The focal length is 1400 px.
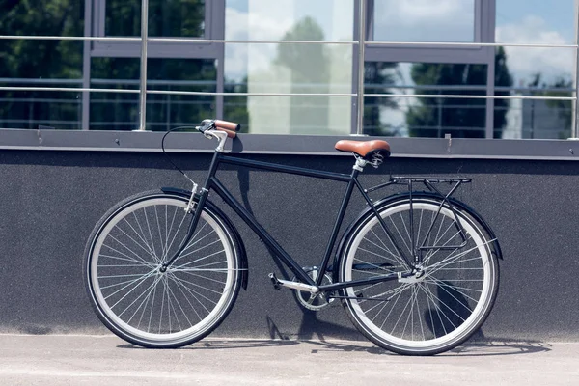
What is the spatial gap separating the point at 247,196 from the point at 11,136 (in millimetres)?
1292

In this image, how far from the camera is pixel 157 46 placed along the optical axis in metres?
10.1

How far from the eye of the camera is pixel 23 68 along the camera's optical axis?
1134 centimetres

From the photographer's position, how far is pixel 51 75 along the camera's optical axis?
11.2 metres

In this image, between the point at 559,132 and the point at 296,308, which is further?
the point at 559,132

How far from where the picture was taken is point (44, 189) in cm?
744

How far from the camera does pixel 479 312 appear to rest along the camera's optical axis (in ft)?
22.9

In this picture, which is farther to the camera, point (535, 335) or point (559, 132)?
point (559, 132)

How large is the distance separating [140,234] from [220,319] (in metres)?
0.70

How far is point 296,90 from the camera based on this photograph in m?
10.2

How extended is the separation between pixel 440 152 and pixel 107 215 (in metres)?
1.75

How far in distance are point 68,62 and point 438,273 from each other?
481cm

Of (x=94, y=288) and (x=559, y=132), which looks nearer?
(x=94, y=288)

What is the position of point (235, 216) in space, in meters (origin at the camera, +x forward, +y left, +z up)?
(7.41, 0.28, -0.12)

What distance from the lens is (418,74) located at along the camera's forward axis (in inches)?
415

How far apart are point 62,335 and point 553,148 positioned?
9.09ft

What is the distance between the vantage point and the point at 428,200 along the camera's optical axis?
6.98 metres

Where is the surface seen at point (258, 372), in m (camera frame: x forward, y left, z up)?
(6.43, 0.14, -0.82)

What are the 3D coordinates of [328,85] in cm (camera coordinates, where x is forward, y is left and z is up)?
(1018, -28, 78)

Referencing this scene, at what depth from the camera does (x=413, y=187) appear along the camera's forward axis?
7359 mm

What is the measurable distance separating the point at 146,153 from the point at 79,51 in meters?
4.00
